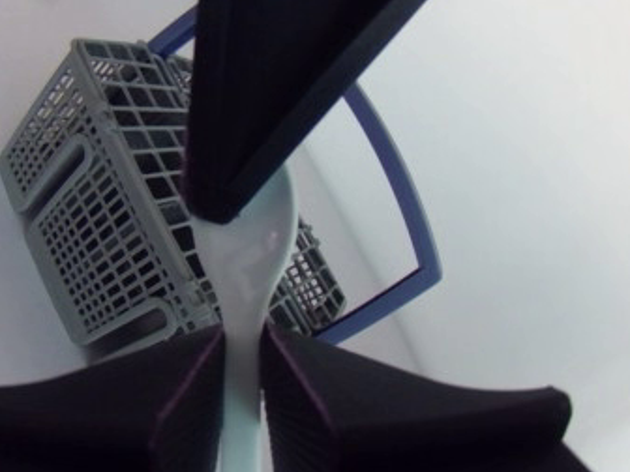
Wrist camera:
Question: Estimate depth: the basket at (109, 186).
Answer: 206 millimetres

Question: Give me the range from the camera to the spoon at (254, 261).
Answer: 100 millimetres

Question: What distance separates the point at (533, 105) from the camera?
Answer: 641 millimetres

